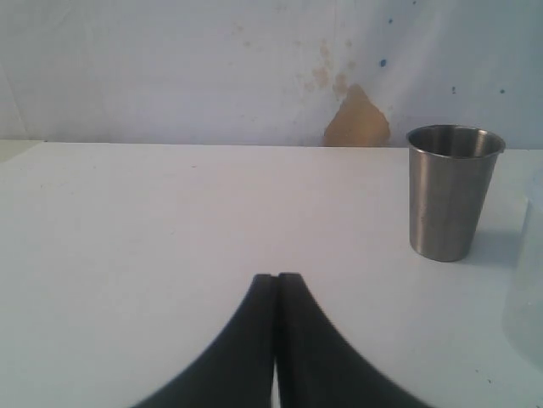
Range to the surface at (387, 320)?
Somewhere near 36.3 cm.

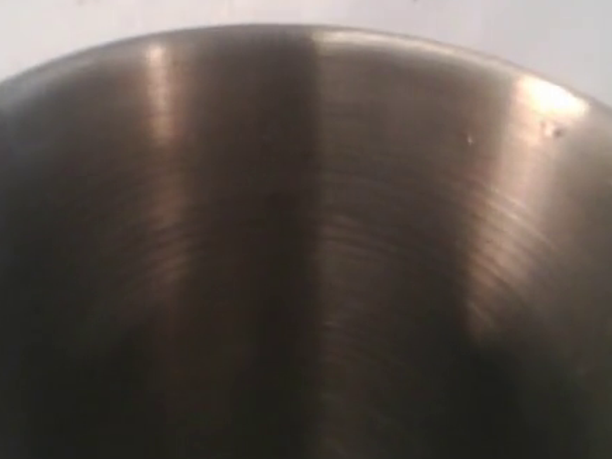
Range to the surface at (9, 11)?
Somewhere near 36.7 cm.

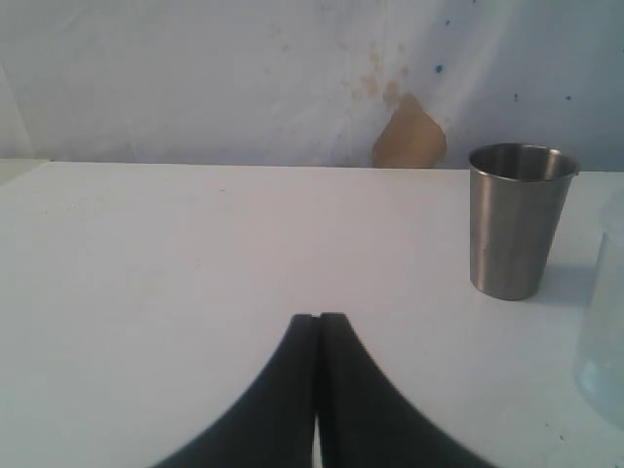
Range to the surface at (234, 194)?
Somewhere near 64.5 cm.

